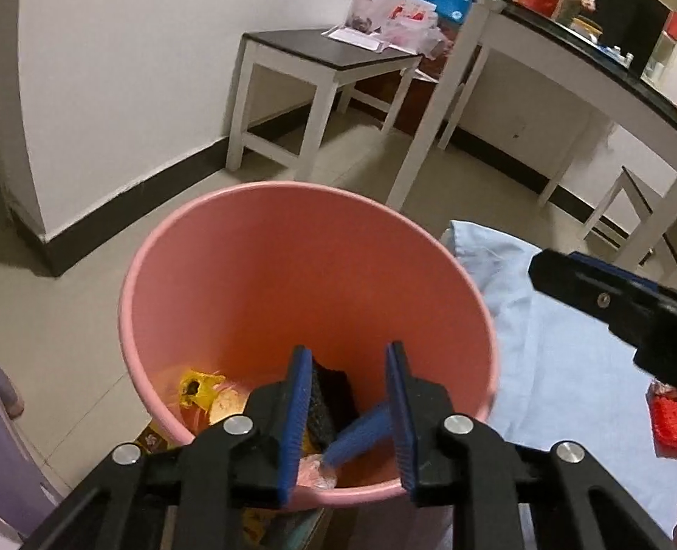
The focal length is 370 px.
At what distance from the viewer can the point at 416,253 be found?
0.916 feet

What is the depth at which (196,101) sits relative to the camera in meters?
0.86

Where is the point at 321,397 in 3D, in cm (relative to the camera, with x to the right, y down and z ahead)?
(-1.5, 11.1, 32.8)

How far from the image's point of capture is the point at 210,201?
0.790 ft

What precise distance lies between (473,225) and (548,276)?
0.786 ft

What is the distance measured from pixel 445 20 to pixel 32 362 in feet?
6.53

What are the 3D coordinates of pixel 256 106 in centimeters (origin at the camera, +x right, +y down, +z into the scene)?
(-27.9, -56.5, 115.5)

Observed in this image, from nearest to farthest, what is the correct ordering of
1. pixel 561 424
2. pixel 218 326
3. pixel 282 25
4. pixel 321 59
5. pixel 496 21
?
pixel 561 424
pixel 218 326
pixel 496 21
pixel 321 59
pixel 282 25

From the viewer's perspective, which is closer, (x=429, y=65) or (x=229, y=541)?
(x=229, y=541)

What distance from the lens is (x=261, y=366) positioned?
369 mm

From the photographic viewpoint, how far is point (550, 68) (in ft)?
1.90

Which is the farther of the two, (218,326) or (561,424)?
(218,326)

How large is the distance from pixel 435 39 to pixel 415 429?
164.4 centimetres

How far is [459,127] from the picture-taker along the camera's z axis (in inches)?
70.09

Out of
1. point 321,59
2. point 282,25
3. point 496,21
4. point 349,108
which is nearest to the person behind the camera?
point 496,21

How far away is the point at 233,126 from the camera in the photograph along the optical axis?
105.8cm

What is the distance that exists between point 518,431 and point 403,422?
0.579 ft

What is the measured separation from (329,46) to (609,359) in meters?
1.04

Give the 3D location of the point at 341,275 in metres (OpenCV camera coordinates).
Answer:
(0.002, 0.000, 0.312)

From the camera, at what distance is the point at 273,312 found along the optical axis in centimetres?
33.3

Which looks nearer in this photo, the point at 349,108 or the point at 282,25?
the point at 282,25

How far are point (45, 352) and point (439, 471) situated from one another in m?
0.81

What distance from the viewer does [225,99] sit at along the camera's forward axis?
0.97 m
